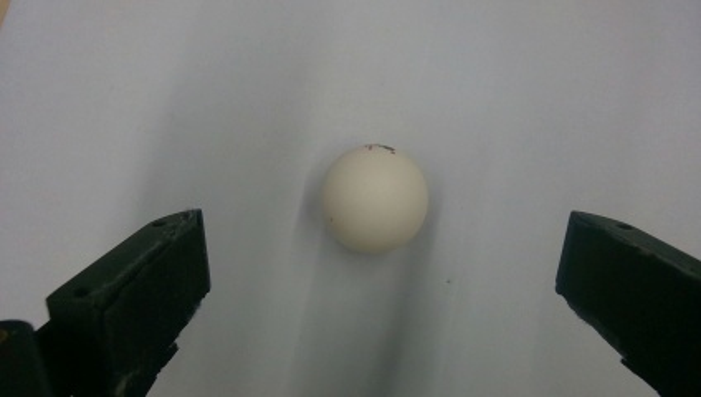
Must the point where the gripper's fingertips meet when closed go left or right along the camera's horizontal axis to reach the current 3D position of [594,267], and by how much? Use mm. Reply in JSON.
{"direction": "right", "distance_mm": 36}

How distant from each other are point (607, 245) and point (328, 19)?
15.5 cm

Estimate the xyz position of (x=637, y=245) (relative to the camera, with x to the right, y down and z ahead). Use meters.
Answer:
(0.049, 0.008, 0.060)

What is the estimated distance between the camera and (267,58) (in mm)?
172

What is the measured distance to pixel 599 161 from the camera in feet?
0.499

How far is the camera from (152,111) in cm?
17.3

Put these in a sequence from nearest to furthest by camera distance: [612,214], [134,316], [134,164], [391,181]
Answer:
[134,316] → [391,181] → [612,214] → [134,164]

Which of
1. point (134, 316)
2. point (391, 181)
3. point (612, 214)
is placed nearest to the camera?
point (134, 316)

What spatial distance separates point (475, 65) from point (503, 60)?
0.042ft

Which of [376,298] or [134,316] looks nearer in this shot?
[134,316]

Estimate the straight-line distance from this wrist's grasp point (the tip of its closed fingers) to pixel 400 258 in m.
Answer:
0.045

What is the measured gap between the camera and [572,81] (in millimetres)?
158

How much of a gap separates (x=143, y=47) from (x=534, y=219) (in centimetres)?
20.3

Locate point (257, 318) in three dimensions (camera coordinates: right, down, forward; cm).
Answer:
(-4.0, 5.2, 15.4)

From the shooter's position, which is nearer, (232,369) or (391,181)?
(391,181)

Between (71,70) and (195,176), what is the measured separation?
90 millimetres

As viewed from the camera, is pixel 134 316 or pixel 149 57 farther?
pixel 149 57

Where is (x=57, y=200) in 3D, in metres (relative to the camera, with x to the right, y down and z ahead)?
(-0.141, 0.001, 0.171)

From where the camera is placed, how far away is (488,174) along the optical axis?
0.509ft

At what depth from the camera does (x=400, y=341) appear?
148mm

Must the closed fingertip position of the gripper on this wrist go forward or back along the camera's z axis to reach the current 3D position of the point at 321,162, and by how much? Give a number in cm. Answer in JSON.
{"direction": "forward", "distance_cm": 4.9}

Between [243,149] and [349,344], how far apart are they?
9.8 cm

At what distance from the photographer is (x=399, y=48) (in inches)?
6.59

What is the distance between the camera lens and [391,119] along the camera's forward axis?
0.163m

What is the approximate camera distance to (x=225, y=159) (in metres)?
0.167

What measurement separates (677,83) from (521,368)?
13.9cm

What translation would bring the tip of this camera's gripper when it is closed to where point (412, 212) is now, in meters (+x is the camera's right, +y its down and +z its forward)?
(0.012, -0.003, 0.012)
